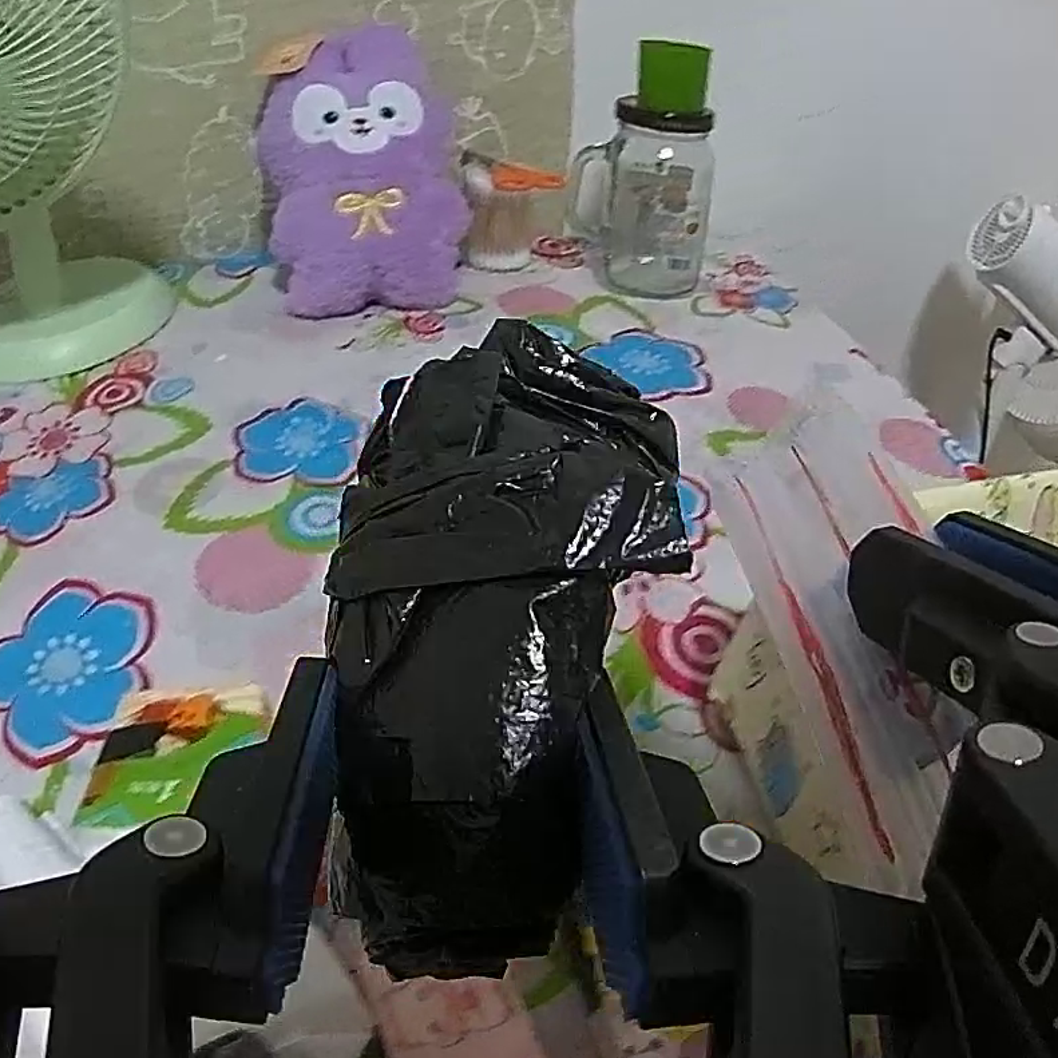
### When the purple plush is dragged toward the photo's centre, which side of it trails, left or right?
left

### Is the purple plush closer to the right or left edge of the photo?
left

